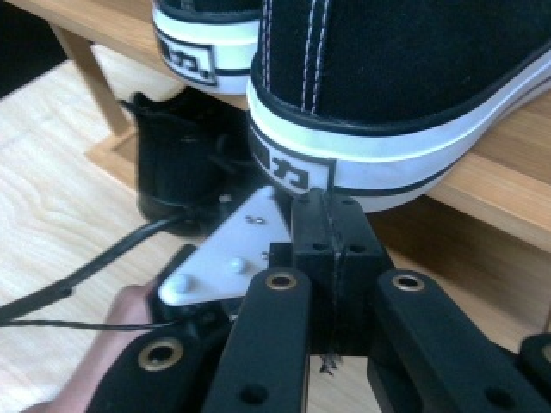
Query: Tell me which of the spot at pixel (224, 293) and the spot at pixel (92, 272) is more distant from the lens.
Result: the spot at pixel (92, 272)
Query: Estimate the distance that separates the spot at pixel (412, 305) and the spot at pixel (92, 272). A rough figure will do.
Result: around 0.18 m
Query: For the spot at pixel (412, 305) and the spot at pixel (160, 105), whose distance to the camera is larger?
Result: the spot at pixel (160, 105)
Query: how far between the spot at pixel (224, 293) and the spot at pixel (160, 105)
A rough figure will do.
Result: around 0.19 m
